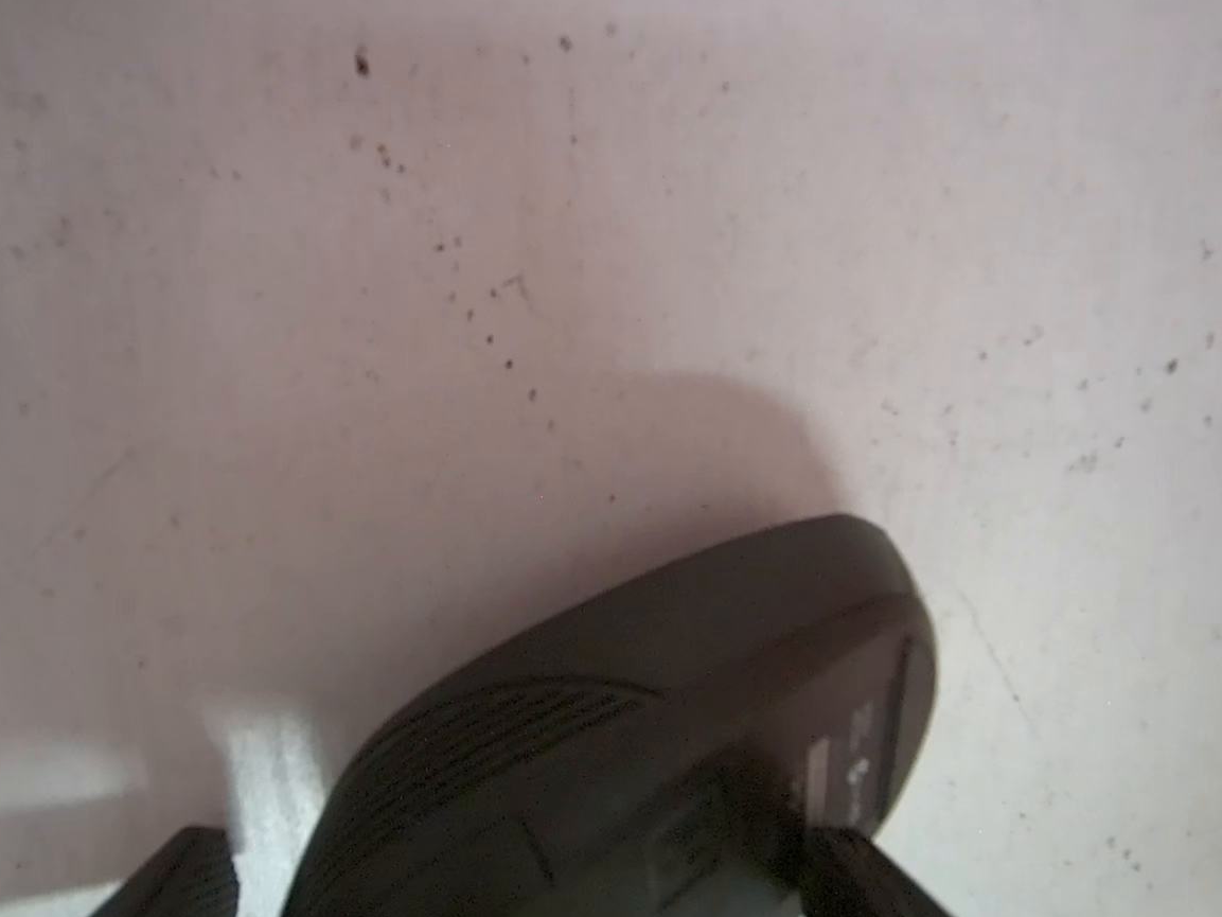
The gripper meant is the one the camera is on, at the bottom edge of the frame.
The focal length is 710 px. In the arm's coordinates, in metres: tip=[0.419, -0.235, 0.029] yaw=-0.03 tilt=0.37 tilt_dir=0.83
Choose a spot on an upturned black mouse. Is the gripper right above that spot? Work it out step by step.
Upturned black mouse: pixel (596, 812)
Going straight down, the gripper lands at: (513, 870)
Offset right in the image ~ 0.003 m
Offset up in the image ~ 0.020 m
Image right, in the arm's axes = (cos(yaw), sin(yaw)) = (cos(-0.03), sin(-0.03)) = (1.000, -0.030)
Image up, in the arm's axes = (-sin(yaw), cos(yaw)) = (0.030, 1.000)
Move = offset right * image right + offset up * image up = 0.003 * (1.000, -0.030) + 0.020 * (0.030, 1.000) = (0.004, 0.020) m
Goal = tip + move = (0.419, -0.235) + (0.004, 0.020) = (0.423, -0.215) m
Length of the move = sqrt(0.004**2 + 0.020**2) = 0.02040 m
Lined up (within 0.02 m)? 0.02040 >= 0.02, so no
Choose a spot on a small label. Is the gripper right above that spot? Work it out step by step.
Small label: pixel (851, 757)
Going straight down, the gripper lands at: (513, 870)
Offset right in the image ~ 0.042 m
Offset up in the image ~ 0.016 m
Image right, in the arm's axes = (cos(yaw), sin(yaw)) = (cos(-0.03), sin(-0.03)) = (1.000, -0.030)
Image up, in the arm's axes = (-sin(yaw), cos(yaw)) = (0.030, 1.000)
Move = offset right * image right + offset up * image up = 0.042 * (1.000, -0.030) + 0.016 * (0.030, 1.000) = (0.042, 0.015) m
Goal = tip + move = (0.419, -0.235) + (0.042, 0.015) = (0.461, -0.220) m
Length of the move = sqrt(0.042**2 + 0.015**2) = 0.045 m
Lined up (within 0.02 m)? 0.045 >= 0.02, so no
